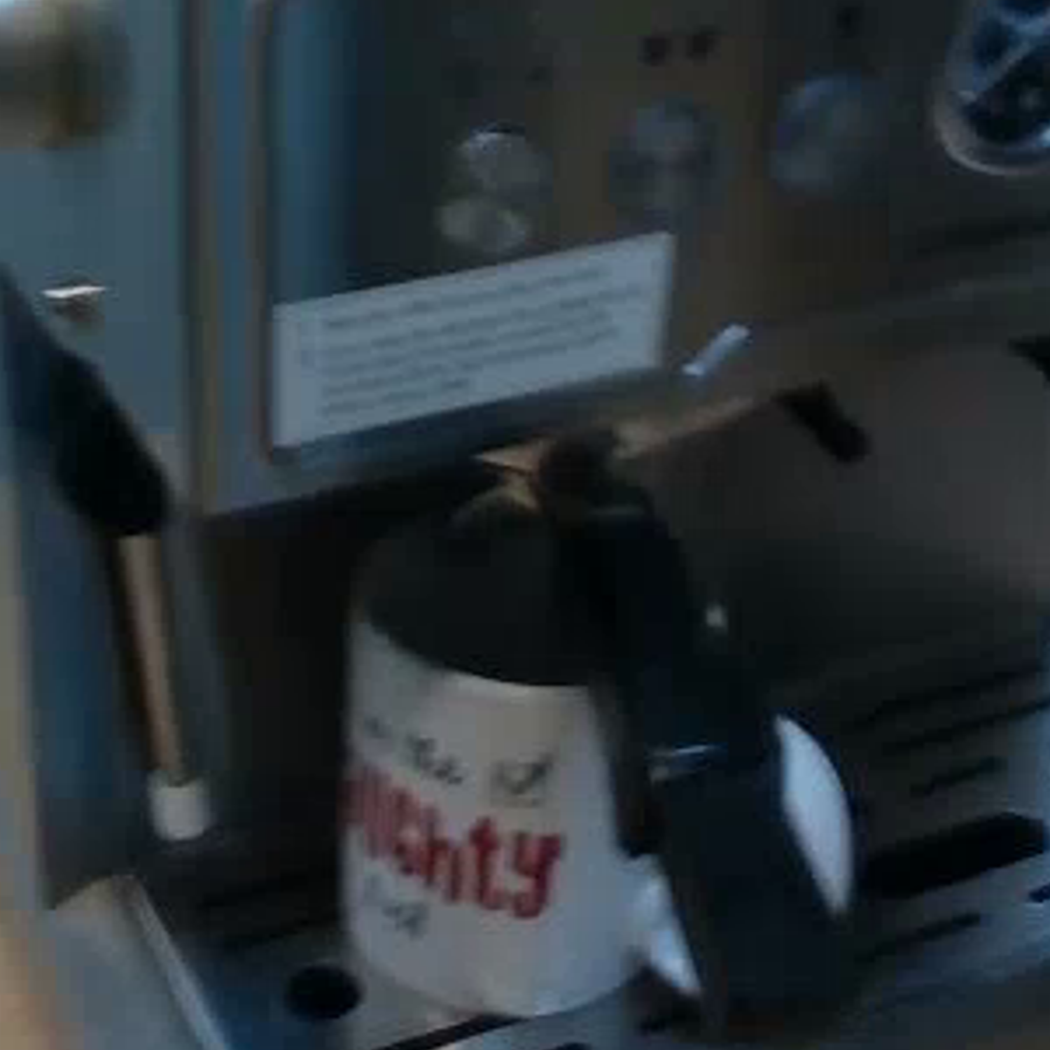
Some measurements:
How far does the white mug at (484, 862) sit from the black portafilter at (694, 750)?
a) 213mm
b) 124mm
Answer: b) 124mm
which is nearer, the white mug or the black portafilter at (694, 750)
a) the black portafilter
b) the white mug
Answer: a) the black portafilter
